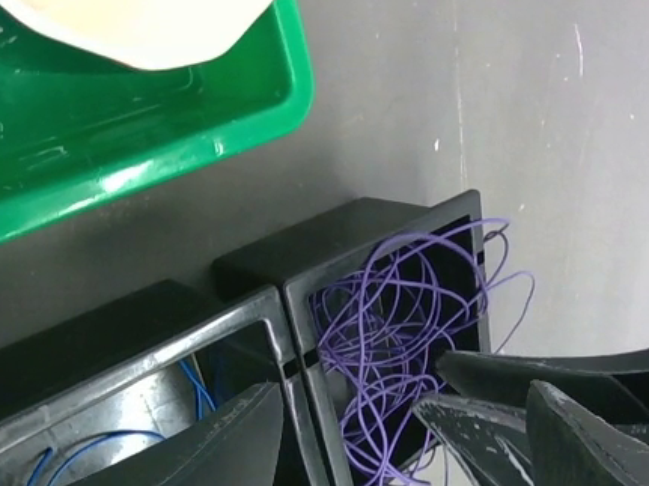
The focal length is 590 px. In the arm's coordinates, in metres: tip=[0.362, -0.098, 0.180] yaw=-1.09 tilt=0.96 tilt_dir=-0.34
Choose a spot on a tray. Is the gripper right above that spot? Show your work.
Tray: at (32, 131)
Spot straight below the gripper: (225, 330)
Gap right in the image: about -0.032 m
Gap up in the image: about 0.070 m
Image right, in the arm's axes = (cos(yaw), sin(yaw)) = (cos(-1.09), sin(-1.09)) = (0.462, -0.887)
Image up, in the arm's axes = (-sin(yaw), cos(yaw)) = (0.887, 0.462)
Move = gap right * image right + gap up * image up = -0.032 * (0.462, -0.887) + 0.070 * (0.887, 0.462) = (0.047, 0.061) m
New position = tip + move = (0.362, -0.098) + (0.047, 0.061) = (0.409, -0.037) m
Distance to move = sqrt(0.047^2 + 0.061^2) = 0.077 m
Lined up (within 0.02 m)? 0.077 >= 0.02, so no
